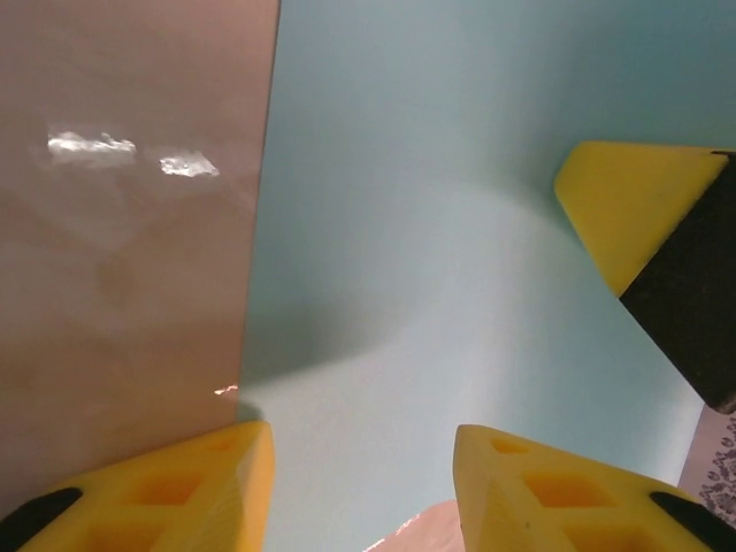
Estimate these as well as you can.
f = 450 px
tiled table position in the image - not in the image
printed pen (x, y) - not in the image
